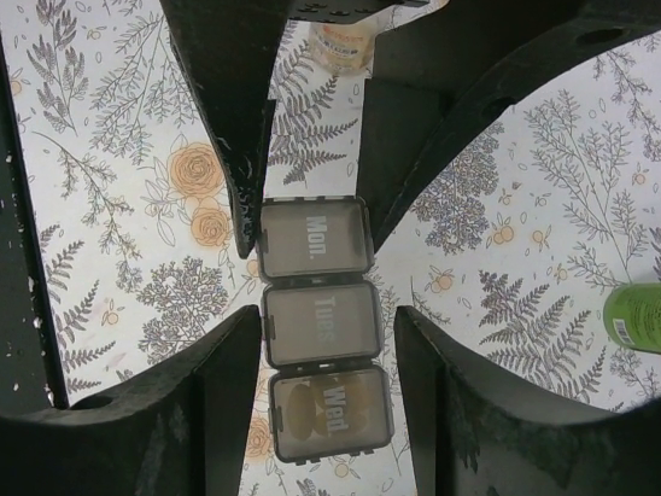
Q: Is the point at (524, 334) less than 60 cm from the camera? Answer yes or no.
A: Yes.
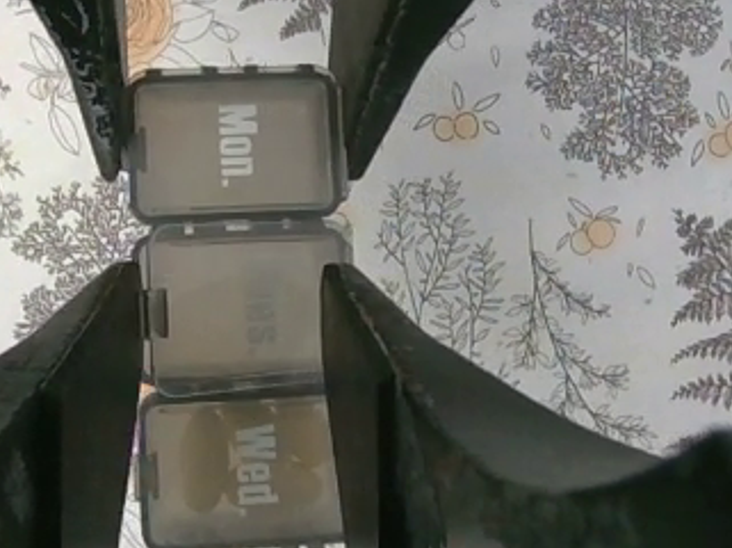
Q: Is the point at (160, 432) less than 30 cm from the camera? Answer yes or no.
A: Yes.
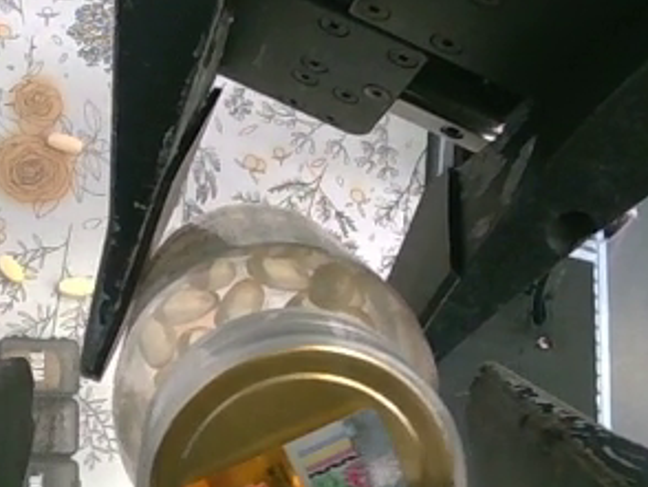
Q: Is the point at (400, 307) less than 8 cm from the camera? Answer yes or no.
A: No.
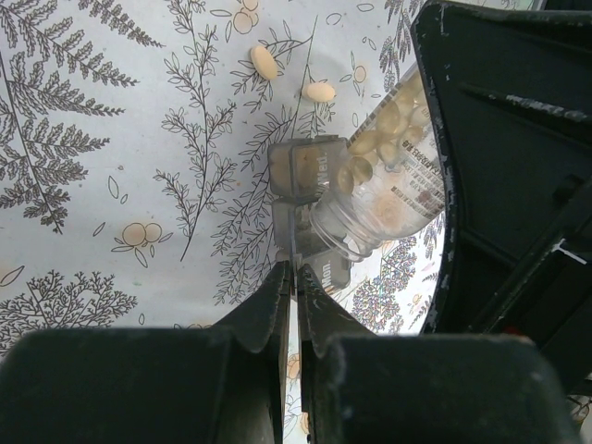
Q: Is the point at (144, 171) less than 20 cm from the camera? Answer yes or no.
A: Yes.
